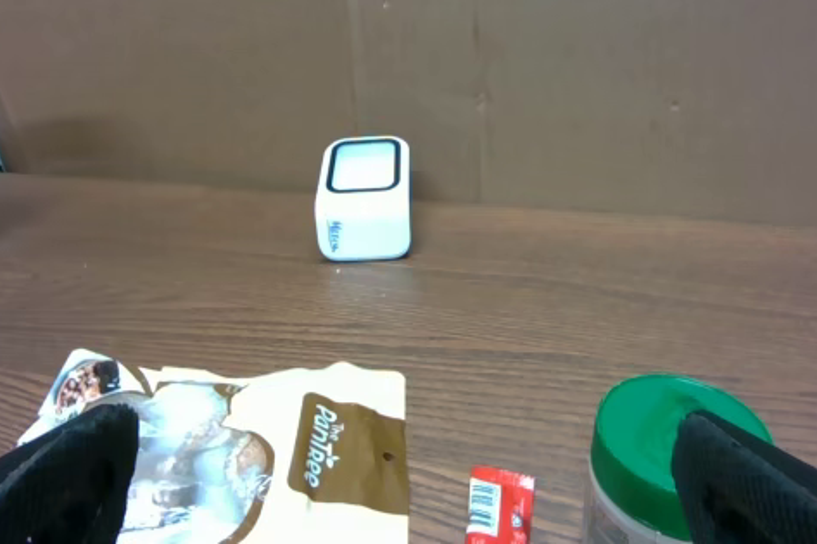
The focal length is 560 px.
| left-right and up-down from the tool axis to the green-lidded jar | Right: 8 cm, down: 10 cm. |
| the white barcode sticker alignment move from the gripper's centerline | Right: 4 cm, down: 17 cm. |
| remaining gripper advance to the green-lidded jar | 6 cm. |
